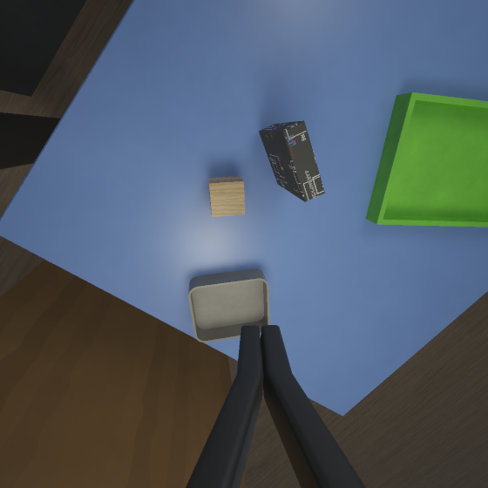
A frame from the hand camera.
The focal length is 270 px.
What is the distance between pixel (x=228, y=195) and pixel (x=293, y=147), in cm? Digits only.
9
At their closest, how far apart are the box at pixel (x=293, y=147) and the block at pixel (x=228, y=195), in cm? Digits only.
4
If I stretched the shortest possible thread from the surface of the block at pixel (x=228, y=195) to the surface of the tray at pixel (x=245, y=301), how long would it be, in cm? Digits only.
9
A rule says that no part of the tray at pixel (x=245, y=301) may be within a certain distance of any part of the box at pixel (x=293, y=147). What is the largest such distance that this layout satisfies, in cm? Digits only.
12
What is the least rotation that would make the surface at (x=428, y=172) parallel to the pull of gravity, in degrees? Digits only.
90
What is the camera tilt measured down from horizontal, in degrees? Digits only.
66
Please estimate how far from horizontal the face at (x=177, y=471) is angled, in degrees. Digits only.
90
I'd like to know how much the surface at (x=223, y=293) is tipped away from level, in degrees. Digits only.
0
